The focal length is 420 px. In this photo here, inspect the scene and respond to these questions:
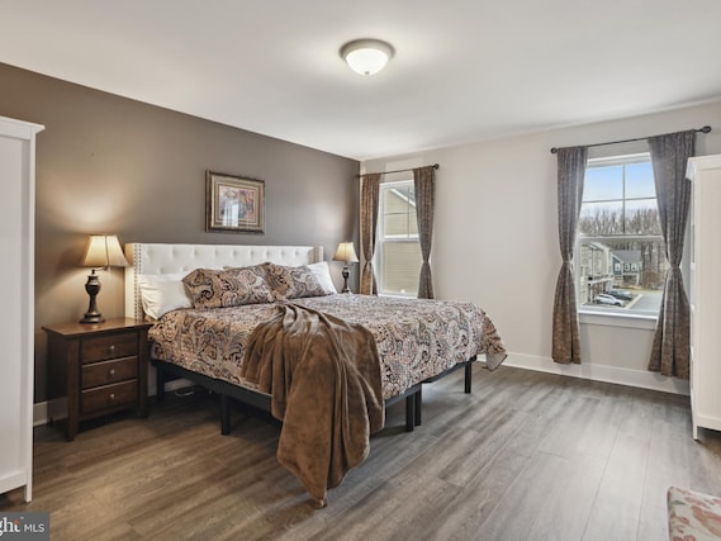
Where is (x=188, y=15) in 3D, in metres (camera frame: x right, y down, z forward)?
(-0.96, -1.42, 2.34)

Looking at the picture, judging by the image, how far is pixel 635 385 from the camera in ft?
12.6

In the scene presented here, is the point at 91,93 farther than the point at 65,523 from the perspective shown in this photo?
Yes

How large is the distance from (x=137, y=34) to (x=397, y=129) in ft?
8.42

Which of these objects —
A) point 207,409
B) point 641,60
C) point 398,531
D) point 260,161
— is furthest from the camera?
point 260,161

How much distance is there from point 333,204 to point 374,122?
157 cm

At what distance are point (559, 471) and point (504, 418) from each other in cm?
78

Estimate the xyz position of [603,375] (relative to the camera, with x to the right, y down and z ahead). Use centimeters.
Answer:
(238, 103, 403)

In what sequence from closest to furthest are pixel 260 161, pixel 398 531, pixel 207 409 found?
pixel 398 531, pixel 207 409, pixel 260 161

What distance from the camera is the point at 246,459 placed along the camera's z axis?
8.16ft

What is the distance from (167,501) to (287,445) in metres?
0.65

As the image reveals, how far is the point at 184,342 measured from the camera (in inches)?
117

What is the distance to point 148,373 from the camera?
350 cm

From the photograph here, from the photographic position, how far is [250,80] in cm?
321

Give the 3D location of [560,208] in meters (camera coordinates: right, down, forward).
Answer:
(2.01, -0.62, 4.14)

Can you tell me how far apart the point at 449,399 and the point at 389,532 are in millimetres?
1804

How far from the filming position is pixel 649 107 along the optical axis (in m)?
3.63

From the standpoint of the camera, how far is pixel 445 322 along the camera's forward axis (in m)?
3.11

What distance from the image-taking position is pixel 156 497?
6.86ft

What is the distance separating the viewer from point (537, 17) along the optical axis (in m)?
2.31

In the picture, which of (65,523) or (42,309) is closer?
(65,523)

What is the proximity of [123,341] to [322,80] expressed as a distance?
243cm
